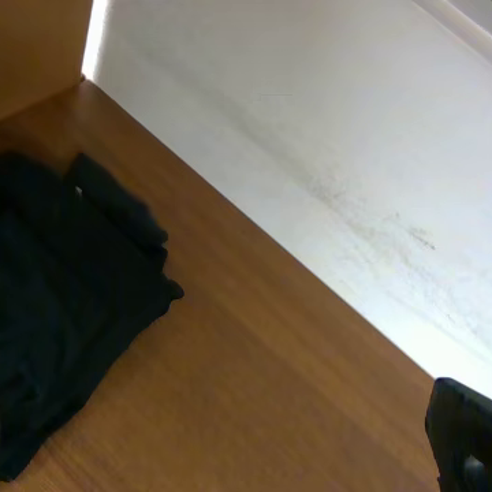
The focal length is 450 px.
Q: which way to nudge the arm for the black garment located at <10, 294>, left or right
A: left
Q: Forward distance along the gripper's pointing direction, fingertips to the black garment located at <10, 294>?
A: 29.1 cm
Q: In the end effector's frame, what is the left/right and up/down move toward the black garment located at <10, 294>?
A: 19.7 cm to the left, then 15.6 cm down
